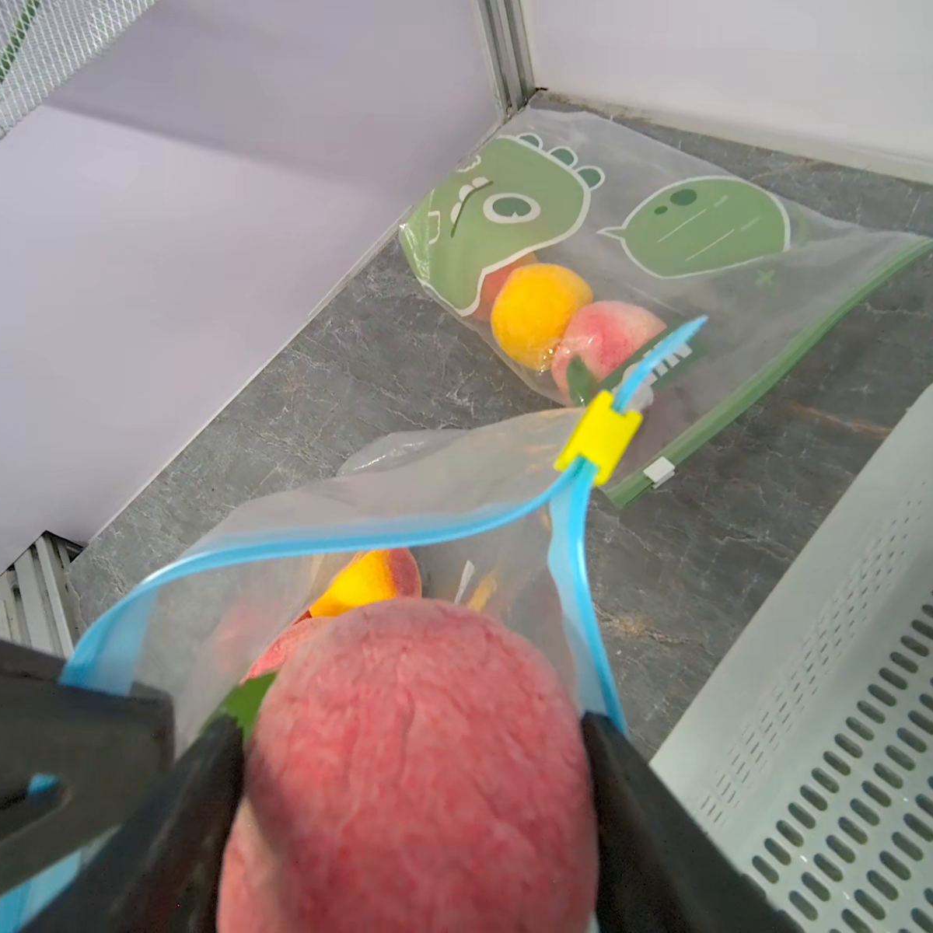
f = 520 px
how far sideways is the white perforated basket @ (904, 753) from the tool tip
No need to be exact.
Right by 23 cm.

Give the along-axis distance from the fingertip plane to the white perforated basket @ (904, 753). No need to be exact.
Roughly 10 cm.

